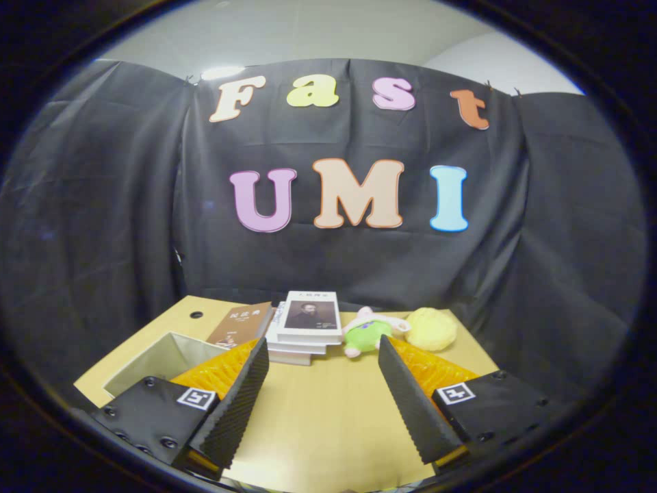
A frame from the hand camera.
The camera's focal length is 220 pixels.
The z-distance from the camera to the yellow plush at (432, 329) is 566 mm.
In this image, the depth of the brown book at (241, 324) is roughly 609 mm.
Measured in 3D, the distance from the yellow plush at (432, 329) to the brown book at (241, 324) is 573 mm.
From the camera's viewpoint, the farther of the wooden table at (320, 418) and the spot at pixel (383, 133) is the spot at pixel (383, 133).
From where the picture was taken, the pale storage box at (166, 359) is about 344 mm away.
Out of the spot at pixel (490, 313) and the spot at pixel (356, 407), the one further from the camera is the spot at pixel (490, 313).
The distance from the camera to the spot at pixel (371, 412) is 346 mm.
